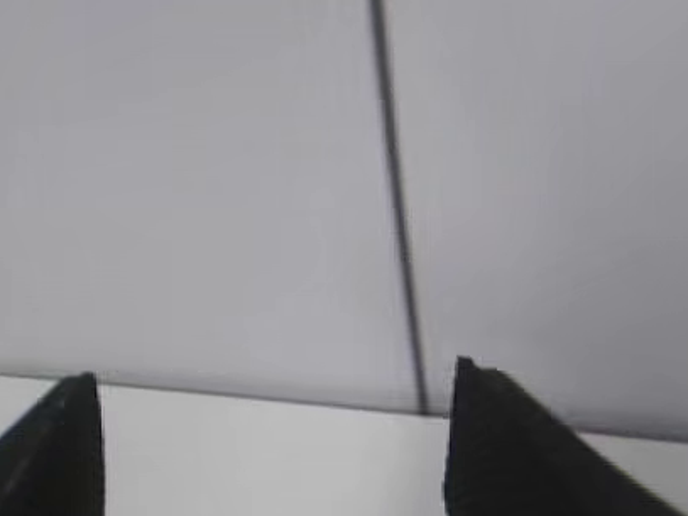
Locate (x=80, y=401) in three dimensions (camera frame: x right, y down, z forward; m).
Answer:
(-0.034, 0.018, 0.104)

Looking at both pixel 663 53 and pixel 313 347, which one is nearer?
pixel 663 53

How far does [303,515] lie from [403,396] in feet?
0.239

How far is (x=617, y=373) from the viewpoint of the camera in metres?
0.336

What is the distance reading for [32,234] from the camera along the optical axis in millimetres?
352

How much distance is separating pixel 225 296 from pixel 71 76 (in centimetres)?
11.9

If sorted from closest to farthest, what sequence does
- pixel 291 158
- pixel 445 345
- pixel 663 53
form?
pixel 663 53, pixel 291 158, pixel 445 345

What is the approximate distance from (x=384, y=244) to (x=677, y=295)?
10.2 centimetres

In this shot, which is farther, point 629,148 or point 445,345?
point 445,345

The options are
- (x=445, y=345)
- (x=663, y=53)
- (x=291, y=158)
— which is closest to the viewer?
(x=663, y=53)

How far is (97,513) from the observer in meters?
0.114

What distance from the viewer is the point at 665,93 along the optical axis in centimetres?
23.8

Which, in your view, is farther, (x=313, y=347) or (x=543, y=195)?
(x=313, y=347)

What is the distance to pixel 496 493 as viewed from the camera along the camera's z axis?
101 mm

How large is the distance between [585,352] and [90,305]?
0.725 ft

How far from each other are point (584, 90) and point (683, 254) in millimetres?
76

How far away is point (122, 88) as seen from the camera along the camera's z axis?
10.79 inches

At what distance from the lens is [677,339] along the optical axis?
31.5cm

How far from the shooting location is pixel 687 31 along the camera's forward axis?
22.3 centimetres

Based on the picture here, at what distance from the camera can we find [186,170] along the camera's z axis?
0.298 meters

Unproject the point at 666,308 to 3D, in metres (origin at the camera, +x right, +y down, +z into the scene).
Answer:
(0.114, 0.018, 0.304)

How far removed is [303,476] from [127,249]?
122 millimetres

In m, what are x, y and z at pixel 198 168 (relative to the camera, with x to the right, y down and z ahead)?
(-0.052, -0.032, 0.296)
